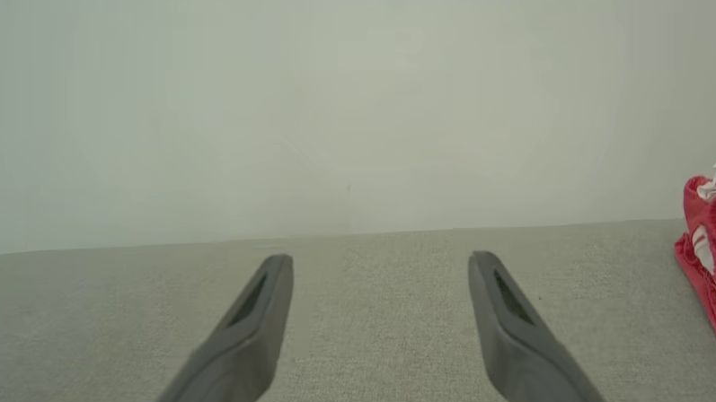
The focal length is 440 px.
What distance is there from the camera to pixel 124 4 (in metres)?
0.61

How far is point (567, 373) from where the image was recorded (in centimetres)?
6.9

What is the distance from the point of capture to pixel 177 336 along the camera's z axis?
0.34 meters

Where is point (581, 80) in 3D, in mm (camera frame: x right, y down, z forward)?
(275, -149, 528)

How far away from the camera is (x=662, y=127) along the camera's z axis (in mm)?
527

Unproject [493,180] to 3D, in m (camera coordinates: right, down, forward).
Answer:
(0.187, -0.027, 0.598)

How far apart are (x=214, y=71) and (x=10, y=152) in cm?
39.3

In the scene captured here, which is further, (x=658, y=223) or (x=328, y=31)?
(x=328, y=31)

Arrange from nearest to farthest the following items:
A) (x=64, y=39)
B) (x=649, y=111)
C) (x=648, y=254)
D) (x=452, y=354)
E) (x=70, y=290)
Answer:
(x=452, y=354) → (x=648, y=254) → (x=70, y=290) → (x=649, y=111) → (x=64, y=39)

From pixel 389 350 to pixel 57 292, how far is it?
1.132ft

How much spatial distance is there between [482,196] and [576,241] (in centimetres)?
22.1

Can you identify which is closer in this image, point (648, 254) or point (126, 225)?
point (648, 254)

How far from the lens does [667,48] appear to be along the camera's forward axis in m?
0.49

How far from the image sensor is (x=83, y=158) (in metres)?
0.72

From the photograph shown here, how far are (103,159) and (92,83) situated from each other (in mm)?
114

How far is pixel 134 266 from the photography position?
1.536 ft

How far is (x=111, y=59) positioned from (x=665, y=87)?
0.73m

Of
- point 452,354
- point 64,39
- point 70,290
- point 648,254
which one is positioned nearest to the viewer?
point 452,354

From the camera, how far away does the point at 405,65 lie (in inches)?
22.28

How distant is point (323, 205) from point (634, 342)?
0.47 meters

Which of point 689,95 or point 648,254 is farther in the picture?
point 689,95

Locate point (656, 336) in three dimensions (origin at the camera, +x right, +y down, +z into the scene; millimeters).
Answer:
(192, 88, 265)

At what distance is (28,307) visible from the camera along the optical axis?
42.2cm
